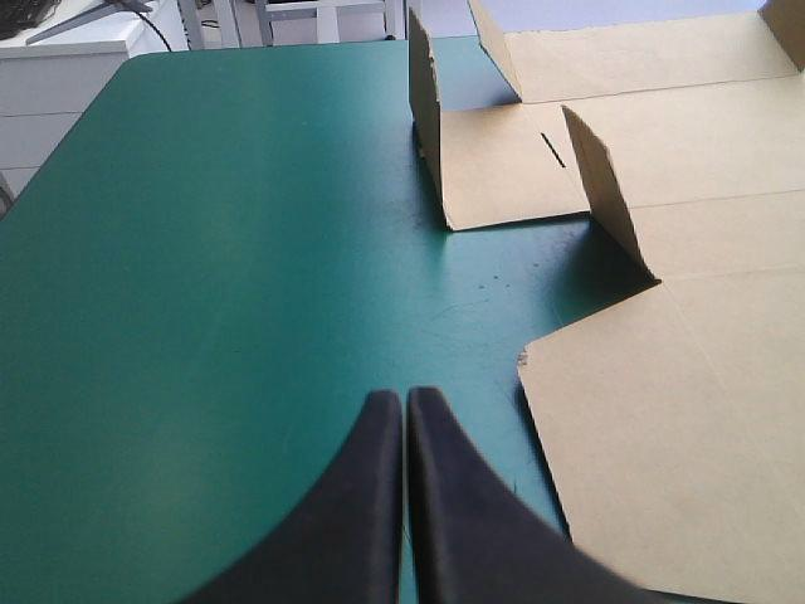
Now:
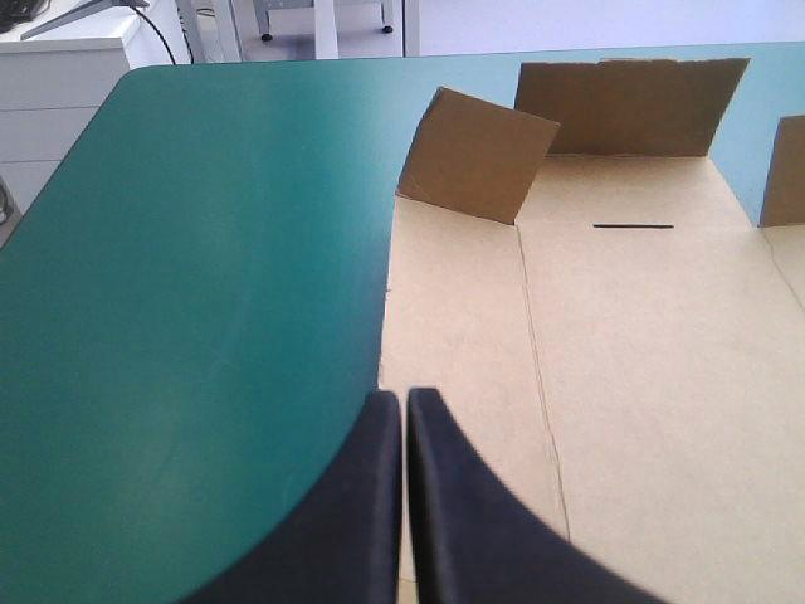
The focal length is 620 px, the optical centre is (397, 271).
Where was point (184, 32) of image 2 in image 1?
[188, 39]
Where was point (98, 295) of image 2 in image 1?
[93, 264]
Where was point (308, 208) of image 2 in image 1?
[308, 180]
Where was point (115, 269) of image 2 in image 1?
[110, 240]
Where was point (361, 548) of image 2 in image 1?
on the gripper
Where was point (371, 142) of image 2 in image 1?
[372, 119]
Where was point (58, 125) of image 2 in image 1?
[62, 129]
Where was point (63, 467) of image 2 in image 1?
[52, 428]
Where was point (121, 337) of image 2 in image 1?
[115, 304]
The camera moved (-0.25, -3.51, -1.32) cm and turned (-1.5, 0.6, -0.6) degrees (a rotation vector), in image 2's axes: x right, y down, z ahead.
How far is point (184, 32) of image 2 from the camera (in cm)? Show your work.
In image 1: (188, 39)
Lens distortion: small
Corrected for the turn = (188, 39) rotated by (1.5, -0.6, 0.6) degrees = (181, 17)
Disparity in y = 17 - 32 = -15 px
Pixels from centre = 17 - 271 = -254 px
Depth = (focal length * move down - pixels from centre * move ahead) / disparity = (620 * (-3.51) - (-254) * (-1.32)) / (-15) = (-2176.2 - 335.28) / (-15) = -2511.48 / (-15) = 167.4 cm
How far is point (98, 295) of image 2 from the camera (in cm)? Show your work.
In image 1: (93, 264)
Lens distortion: small
Corrected for the turn = (93, 264) rotated by (1.5, -0.6, 0.6) degrees = (85, 244)
Disparity in y = 244 - 295 = -51 px
Pixels from centre = 244 - 271 = -27 px
Depth = (focal length * move down - pixels from centre * move ahead) / disparity = (620 * (-3.51) - (-27) * (-1.32)) / (-51) = (-2176.2 - 35.64) / (-51) = -2211.84 / (-51) = 43.4 cm
